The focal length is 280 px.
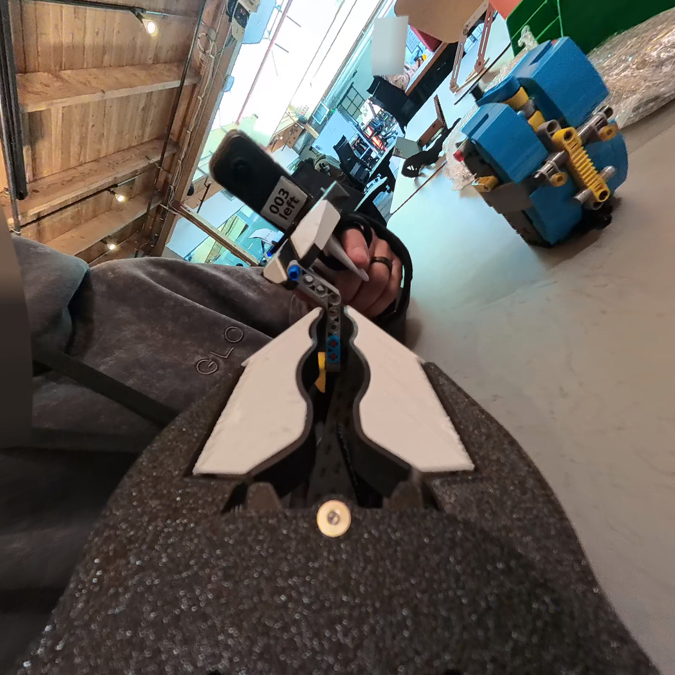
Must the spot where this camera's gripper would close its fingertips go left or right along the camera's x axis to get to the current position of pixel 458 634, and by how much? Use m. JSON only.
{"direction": "right", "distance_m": 0.018}

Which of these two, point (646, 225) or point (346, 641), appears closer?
point (346, 641)

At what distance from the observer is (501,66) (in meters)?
0.691

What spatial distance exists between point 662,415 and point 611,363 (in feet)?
0.110

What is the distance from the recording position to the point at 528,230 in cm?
23.0

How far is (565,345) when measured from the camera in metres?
0.176

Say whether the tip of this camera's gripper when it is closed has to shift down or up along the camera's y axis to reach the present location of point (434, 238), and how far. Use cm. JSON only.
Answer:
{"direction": "up", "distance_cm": 13.0}

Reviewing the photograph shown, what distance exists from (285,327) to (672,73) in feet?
1.351

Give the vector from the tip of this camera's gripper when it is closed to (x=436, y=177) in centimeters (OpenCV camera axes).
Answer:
(20.2, -31.1, 42.5)

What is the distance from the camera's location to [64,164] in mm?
3467

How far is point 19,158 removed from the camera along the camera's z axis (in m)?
2.530

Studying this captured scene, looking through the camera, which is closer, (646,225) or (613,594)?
(613,594)

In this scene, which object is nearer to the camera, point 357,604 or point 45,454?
point 357,604

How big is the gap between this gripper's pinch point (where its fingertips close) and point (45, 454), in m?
0.250

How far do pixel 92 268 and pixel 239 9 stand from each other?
491.7cm

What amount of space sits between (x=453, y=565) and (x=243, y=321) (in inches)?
15.15

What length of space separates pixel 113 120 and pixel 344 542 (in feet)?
17.677

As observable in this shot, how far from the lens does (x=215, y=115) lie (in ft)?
14.583

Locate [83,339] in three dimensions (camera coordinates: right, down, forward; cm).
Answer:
(-25.0, 0.2, 27.9)

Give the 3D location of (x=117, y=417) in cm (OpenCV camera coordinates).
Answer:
(-19.3, 7.0, 24.9)

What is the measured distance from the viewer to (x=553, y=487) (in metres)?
0.140

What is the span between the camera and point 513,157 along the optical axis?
0.585 feet

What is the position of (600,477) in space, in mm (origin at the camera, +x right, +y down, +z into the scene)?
(119, 64, 129)

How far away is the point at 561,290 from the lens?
0.659 feet

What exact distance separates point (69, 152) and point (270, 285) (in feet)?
15.880

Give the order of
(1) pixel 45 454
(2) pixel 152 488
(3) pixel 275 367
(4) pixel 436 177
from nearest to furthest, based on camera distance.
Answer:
(2) pixel 152 488 < (3) pixel 275 367 < (1) pixel 45 454 < (4) pixel 436 177

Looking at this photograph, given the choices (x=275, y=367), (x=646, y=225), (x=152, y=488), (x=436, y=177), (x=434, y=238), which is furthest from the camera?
(x=436, y=177)
